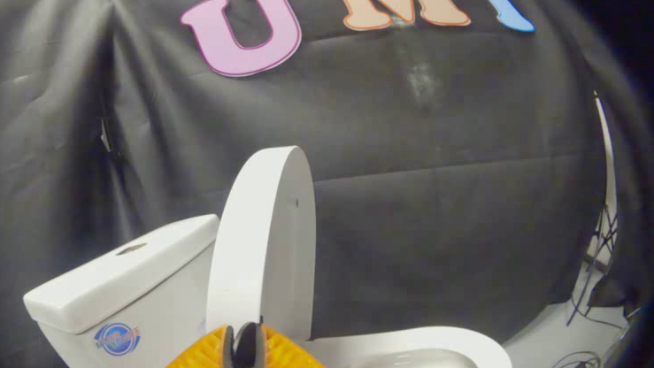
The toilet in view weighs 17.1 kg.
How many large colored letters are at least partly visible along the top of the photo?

Three large letters are at least partly visible.

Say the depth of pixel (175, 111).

71.6 cm.

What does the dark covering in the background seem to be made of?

It seems to be made of fabric.

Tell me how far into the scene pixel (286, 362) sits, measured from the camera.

9.5 cm.

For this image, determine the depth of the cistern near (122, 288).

20.6 cm.

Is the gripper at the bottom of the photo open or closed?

The gripper looks closed or nearly closed.

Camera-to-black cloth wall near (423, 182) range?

66.6 cm.

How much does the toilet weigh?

17.1 kg

